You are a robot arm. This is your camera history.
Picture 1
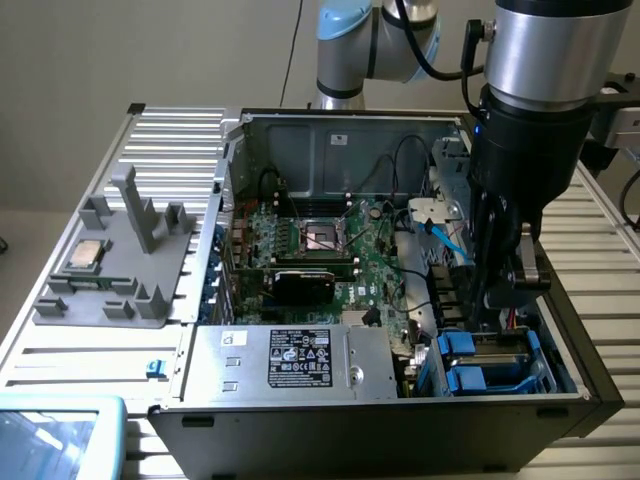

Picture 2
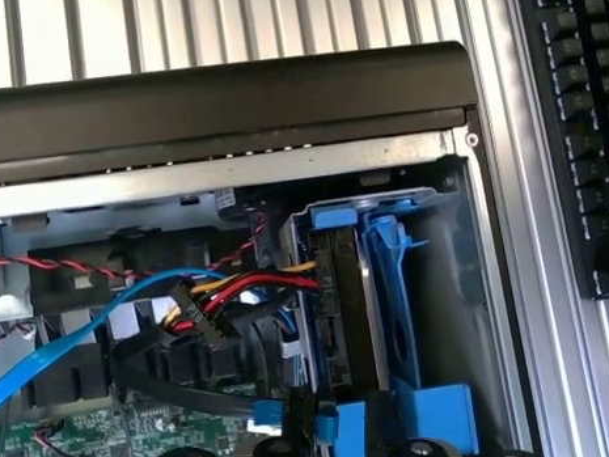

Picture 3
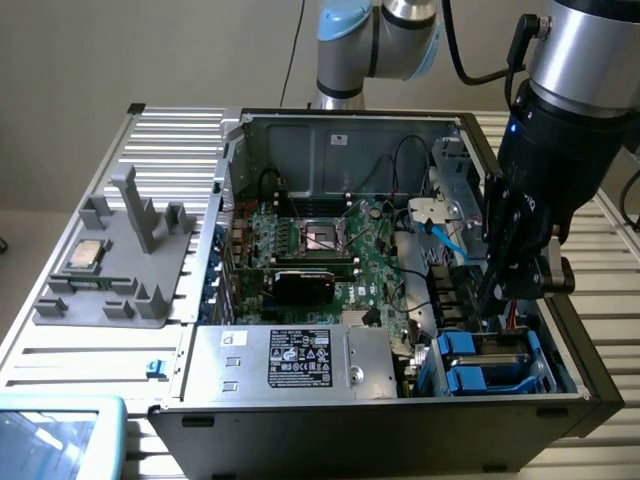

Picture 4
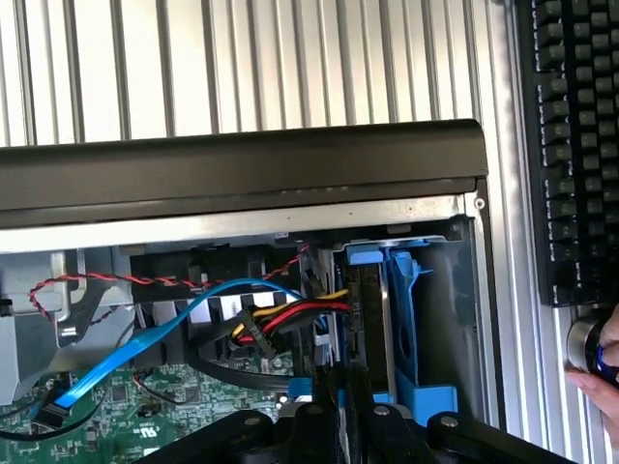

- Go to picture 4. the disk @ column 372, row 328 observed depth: 7.5 inches
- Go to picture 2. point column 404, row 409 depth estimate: 7.9 inches
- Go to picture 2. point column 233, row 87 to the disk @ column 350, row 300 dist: 3.5 inches
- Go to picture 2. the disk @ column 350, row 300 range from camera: 7.8 inches
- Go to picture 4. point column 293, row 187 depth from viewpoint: 6.7 inches
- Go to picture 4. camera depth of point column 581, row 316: 14.1 inches
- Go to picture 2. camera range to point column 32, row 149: 6.8 inches
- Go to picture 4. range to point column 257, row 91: 13.4 inches
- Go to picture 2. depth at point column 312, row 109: 7.2 inches
